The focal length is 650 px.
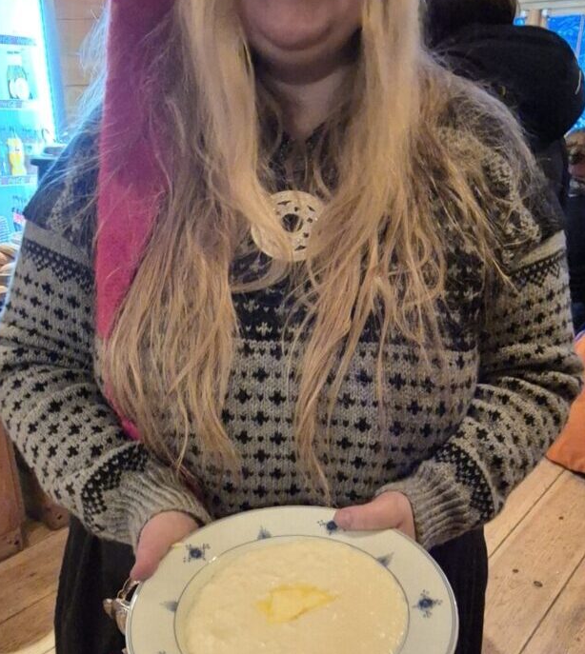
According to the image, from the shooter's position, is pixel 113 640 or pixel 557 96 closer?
pixel 113 640

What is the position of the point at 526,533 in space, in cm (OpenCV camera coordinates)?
(80, 71, 222)

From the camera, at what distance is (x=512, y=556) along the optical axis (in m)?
2.10

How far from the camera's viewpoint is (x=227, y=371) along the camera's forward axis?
0.73m

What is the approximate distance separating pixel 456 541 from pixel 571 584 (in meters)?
1.37

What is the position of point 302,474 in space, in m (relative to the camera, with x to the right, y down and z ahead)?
(0.01, 0.18, 0.76)

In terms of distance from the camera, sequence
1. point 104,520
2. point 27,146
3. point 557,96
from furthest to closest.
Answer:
point 27,146
point 557,96
point 104,520

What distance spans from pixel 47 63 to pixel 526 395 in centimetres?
342

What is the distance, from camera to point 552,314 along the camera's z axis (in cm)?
80

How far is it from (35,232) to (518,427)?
62 centimetres

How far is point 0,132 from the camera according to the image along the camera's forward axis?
336 cm

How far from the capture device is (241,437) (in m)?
0.75

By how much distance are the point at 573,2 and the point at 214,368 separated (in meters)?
4.32

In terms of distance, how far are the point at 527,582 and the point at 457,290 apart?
158 centimetres

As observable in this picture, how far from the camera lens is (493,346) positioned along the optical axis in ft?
2.69

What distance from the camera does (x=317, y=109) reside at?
82 centimetres

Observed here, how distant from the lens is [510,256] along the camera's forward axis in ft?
2.53

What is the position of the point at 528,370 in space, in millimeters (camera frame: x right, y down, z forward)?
(290, 56, 807)

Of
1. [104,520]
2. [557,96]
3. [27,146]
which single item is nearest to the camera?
[104,520]

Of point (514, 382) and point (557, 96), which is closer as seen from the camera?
point (514, 382)

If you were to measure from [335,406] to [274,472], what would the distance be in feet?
0.36

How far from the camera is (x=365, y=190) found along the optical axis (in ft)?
2.47

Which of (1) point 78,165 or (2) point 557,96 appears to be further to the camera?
(2) point 557,96
